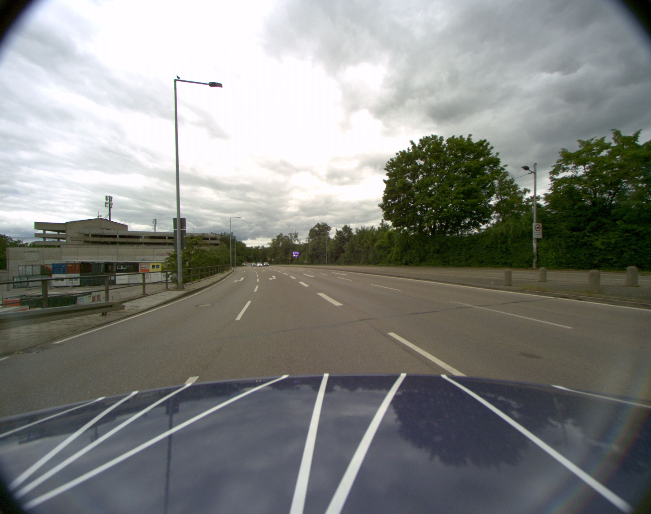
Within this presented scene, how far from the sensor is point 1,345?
476 cm

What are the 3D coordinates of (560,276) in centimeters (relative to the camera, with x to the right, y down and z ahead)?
(1457, 107, 1424)

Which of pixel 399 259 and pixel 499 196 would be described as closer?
pixel 499 196

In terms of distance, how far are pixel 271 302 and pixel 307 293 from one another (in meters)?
2.32

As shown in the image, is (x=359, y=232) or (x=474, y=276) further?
(x=359, y=232)

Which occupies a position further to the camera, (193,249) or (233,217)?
(233,217)

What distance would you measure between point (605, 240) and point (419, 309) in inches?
687

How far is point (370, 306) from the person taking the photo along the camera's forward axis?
7678mm

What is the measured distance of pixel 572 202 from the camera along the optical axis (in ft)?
53.7

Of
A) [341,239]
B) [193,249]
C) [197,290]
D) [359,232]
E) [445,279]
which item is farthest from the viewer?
[341,239]

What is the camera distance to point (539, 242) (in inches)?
738

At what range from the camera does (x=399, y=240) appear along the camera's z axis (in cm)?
3280

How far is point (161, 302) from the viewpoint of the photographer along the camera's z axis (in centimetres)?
972

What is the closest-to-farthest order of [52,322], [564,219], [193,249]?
[52,322], [564,219], [193,249]

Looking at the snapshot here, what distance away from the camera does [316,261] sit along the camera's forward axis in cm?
6993

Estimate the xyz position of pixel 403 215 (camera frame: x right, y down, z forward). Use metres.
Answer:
(10.28, -5.86, 30.75)

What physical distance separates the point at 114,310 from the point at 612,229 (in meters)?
26.8

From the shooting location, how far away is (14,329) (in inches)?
184

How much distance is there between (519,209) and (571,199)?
6.19 metres

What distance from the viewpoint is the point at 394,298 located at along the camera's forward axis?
907 centimetres

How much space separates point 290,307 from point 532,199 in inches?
1029

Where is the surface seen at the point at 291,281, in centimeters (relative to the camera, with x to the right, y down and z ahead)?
(-271, 170, 1775)

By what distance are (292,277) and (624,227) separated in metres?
22.8
